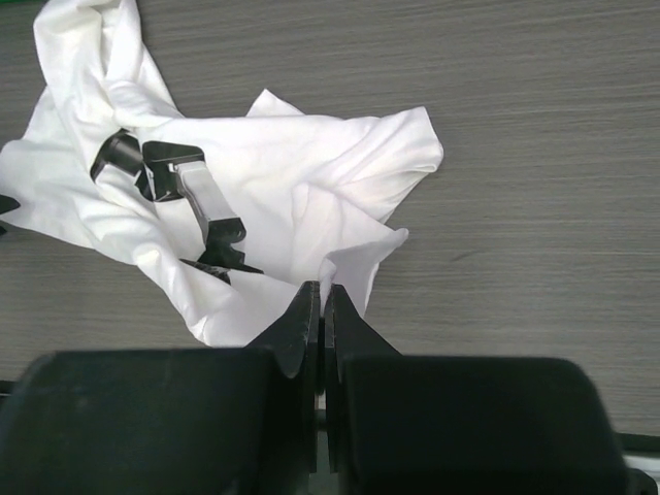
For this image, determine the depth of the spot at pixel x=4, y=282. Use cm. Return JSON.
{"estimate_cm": 46.9}
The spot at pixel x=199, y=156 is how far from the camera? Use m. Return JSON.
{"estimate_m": 0.400}
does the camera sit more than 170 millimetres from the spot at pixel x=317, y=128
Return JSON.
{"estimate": true}
